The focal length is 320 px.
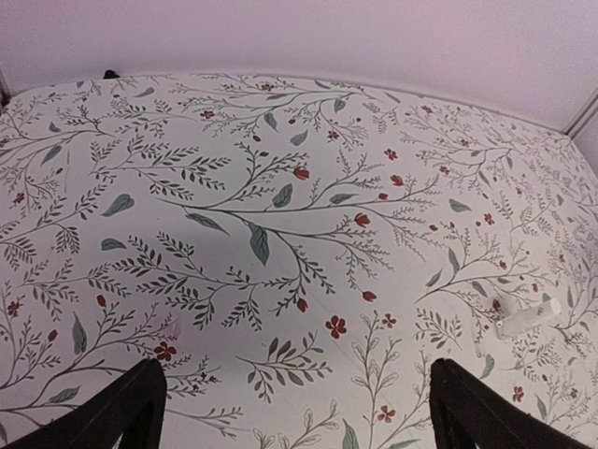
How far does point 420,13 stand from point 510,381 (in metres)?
0.460

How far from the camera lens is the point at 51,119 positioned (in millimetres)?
292

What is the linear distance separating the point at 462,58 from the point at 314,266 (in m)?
0.430

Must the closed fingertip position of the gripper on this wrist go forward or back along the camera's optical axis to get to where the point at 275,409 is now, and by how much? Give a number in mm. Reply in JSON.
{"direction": "forward", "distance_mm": 98}

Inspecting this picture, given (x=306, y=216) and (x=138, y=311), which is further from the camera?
(x=306, y=216)

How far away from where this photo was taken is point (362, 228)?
0.288 metres

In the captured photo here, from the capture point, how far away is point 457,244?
30.1cm

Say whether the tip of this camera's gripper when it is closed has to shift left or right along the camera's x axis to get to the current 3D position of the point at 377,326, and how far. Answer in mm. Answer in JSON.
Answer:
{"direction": "right", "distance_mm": 64}

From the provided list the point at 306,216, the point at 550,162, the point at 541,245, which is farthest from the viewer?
the point at 550,162

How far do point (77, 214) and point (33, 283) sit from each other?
7.4 centimetres

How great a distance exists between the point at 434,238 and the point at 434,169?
0.332ft

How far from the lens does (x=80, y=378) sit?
171mm

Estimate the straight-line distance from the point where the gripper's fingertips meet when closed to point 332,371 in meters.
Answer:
0.136

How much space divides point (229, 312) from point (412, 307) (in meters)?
0.152

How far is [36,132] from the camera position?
27.8 centimetres

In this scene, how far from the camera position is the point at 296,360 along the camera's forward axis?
214 millimetres

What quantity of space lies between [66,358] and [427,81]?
0.584m

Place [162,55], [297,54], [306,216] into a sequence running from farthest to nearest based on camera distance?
1. [297,54]
2. [162,55]
3. [306,216]

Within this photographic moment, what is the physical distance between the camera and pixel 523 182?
393 millimetres

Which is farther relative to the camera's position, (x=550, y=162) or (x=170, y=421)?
(x=550, y=162)

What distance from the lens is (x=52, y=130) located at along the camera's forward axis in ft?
0.929

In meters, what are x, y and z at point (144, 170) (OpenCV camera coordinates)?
(-0.144, -0.047, 0.277)

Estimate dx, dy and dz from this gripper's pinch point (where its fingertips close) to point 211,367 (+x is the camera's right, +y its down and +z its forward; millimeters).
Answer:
(-59, 50, 106)

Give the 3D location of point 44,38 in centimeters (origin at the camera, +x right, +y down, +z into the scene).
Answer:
(-33.6, -24.2, 28.5)

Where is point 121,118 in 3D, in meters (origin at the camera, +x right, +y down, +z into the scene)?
(-0.195, -0.114, 0.309)

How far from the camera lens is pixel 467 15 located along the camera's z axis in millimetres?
359

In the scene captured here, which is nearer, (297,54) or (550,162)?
(297,54)
